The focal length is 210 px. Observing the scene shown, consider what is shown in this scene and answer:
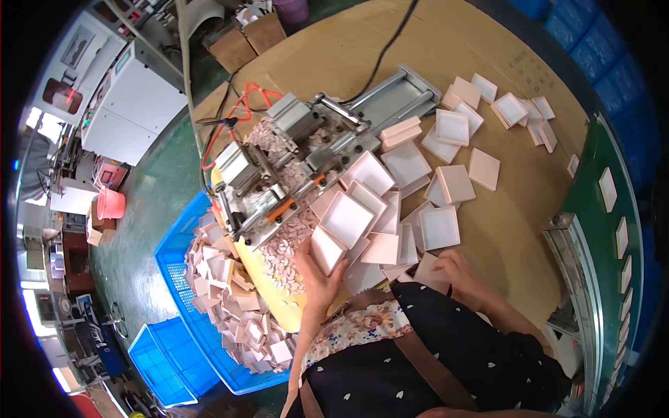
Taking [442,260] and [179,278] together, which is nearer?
[442,260]

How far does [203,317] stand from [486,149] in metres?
1.277

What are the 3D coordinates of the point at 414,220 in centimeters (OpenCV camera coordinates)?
(15.1, 1.7, 43.1)

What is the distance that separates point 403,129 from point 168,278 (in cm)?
114.3

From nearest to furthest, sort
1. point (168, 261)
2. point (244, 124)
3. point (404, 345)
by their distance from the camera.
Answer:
point (404, 345)
point (244, 124)
point (168, 261)

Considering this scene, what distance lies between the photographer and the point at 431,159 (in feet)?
1.456

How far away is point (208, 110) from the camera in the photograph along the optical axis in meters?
0.570

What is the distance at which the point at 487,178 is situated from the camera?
40.3 cm

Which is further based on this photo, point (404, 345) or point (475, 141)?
point (475, 141)

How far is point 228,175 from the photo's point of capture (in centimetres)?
37.2

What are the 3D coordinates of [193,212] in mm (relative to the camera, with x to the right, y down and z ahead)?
(-653, -2, 778)

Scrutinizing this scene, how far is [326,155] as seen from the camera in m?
0.366

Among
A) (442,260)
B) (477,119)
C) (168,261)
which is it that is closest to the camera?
(442,260)

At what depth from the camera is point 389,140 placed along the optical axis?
0.379 metres

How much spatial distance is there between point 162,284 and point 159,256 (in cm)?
103.4

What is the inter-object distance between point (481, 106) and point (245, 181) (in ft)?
2.007

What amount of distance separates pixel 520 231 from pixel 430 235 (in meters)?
0.262

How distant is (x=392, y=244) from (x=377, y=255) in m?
0.036

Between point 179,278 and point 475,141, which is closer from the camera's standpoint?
point 475,141

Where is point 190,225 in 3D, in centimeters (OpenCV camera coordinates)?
(-70.1, 6.1, 81.2)

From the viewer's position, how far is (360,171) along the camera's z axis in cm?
40.5

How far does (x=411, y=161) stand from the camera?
0.421 m

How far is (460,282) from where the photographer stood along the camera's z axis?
32.0 centimetres
